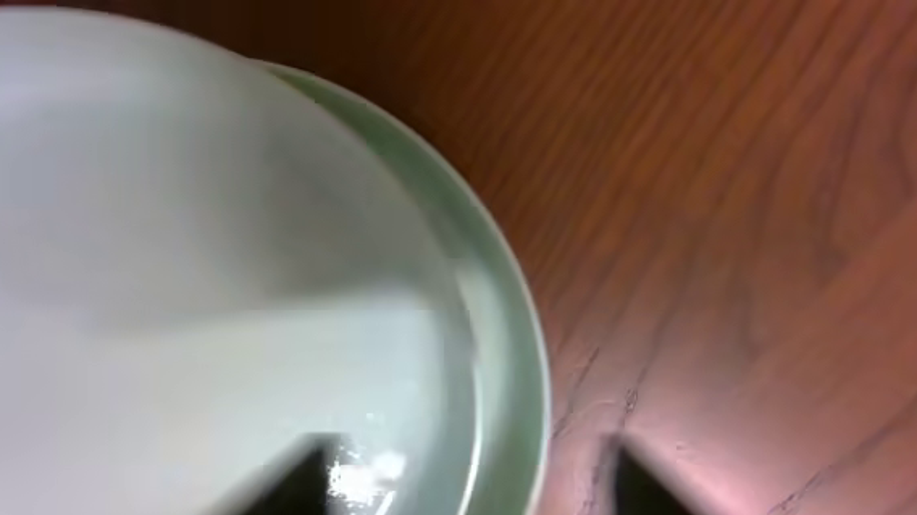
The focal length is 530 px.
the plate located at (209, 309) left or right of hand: left
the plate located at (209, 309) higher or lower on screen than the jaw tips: higher
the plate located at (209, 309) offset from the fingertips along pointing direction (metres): 0.06
